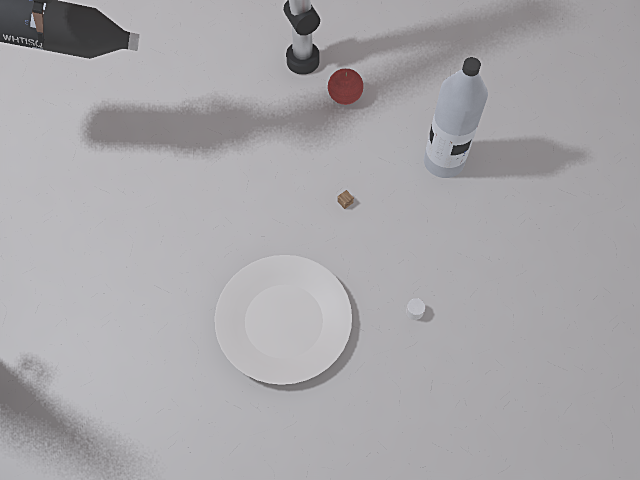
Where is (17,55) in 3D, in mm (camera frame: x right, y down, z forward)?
(-702, -428, 1660)

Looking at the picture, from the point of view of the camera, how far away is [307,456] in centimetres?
125.8

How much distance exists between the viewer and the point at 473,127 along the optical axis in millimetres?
1368

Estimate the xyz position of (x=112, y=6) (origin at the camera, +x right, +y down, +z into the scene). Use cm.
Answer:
(-50.2, -56.5, 173.0)

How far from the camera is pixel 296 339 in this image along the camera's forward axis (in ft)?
4.430

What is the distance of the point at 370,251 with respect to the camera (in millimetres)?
1438

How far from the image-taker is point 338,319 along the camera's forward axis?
4.454ft

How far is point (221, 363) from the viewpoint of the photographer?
4.373ft

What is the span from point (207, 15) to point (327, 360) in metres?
0.906

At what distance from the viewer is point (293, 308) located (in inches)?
54.26

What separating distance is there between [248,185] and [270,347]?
361 millimetres

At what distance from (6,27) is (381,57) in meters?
0.817

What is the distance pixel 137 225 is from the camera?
146.2cm

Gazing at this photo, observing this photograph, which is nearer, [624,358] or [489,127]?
[624,358]

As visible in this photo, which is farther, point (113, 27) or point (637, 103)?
point (637, 103)

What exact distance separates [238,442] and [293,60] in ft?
2.762
